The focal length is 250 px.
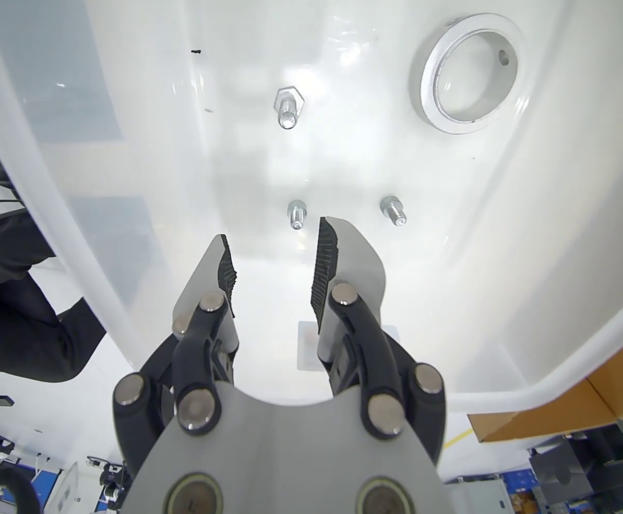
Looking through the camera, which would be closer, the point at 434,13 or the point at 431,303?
the point at 434,13

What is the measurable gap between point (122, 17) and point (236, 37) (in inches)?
2.05

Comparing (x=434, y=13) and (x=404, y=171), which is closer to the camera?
(x=434, y=13)

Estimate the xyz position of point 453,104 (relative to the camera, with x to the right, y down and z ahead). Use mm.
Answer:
(74, -79, 126)

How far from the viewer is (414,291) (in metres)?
0.221

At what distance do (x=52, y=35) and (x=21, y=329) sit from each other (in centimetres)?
101.7

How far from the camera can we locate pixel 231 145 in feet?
0.442

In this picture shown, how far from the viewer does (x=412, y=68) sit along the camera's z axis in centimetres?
11.4

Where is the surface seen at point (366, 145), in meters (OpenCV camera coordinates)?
(0.030, -0.062, 0.138)

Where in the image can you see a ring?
(467, 73)

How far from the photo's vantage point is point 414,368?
75mm

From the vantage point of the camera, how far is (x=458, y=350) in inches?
11.18

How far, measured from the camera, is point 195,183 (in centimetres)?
14.8

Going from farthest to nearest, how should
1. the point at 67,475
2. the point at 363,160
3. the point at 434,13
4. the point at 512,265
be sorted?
the point at 67,475 > the point at 512,265 > the point at 363,160 > the point at 434,13

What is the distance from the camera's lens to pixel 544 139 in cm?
13.9

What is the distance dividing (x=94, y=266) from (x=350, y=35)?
0.137 metres

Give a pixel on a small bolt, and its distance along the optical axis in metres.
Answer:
(296,215), 0.158 metres

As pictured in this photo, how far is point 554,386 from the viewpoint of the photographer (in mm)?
126

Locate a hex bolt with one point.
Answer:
[287, 106]

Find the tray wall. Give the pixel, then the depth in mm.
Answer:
[547,234], 184 mm

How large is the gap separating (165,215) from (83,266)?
107 millimetres
